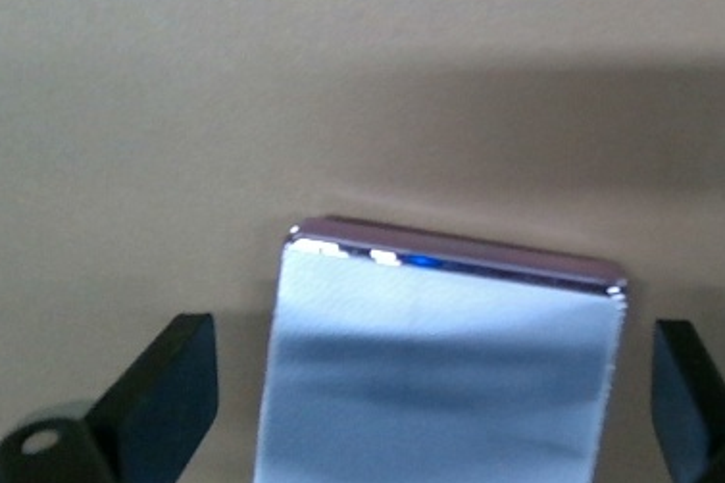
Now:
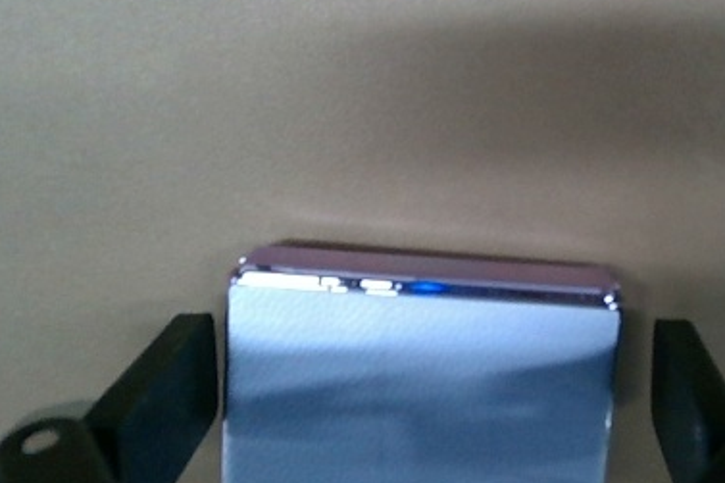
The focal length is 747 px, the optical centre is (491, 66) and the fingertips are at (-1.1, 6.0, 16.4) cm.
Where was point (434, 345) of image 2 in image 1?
[457, 319]
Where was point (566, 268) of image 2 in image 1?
[577, 260]
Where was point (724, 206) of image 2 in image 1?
[724, 223]
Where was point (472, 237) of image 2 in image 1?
[496, 230]
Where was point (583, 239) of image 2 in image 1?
[594, 241]
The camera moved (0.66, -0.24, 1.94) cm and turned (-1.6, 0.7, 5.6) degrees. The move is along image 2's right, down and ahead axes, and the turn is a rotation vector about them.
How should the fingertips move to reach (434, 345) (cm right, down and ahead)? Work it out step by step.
Match in image 1: (457, 319)
Lens distortion: small
With the camera's turn undone = (457, 319) rotated by (1.6, -0.7, -5.6) degrees = (472, 299)
Shift in y = 299 - 345 = -46 px
Pixels from centre = 299 - 66 = 233 px
Depth = (focal length · move down - pixels from centre · move ahead) / shift = (747 · (-0.24) - 233 · 1.94) / (-46) = (-179.28 - 452.02) / (-46) = -631.3 / (-46) = 13.7 cm
Right of the camera = (x - centre x) · depth / focal length = (434 - 491) · 13.7 / 747 = -1.0 cm
Down from the camera = (y - centre y) · depth / focal length = (345 - 66) · 13.7 / 747 = 5.1 cm
From the fingertips = (right, down, depth) - fingertips = (-1.0, 5.1, 13.7) - (-1.1, 6.0, 16.4) = (0.1, -0.9, -2.7) cm
Is that point where the fingertips would close? maybe
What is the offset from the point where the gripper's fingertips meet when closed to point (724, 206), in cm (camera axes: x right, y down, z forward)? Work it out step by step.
Match in image 1: (724, 223)
Lens distortion: small
With the camera's turn undone = (724, 223) rotated by (1.6, -0.7, -5.6) degrees = (726, 178)
Shift in y = 178 - 206 = -28 px
Pixels from centre = 178 - 66 = 112 px
Depth = (focal length · move down - pixels from centre · move ahead) / shift = (747 · (-0.24) - 112 · 1.94) / (-28) = (-179.28 - 217.28) / (-28) = -396.56 / (-28) = 14.2 cm
Right of the camera = (x - centre x) · depth / focal length = (724 - 491) · 14.2 / 747 = 4.4 cm
Down from the camera = (y - centre y) · depth / focal length = (206 - 66) · 14.2 / 747 = 2.7 cm
From the fingertips = (right, down, depth) - fingertips = (4.4, 2.7, 14.2) - (-1.1, 6.0, 16.4) = (5.5, -3.3, -2.2) cm
Is that point where the fingertips would close? no
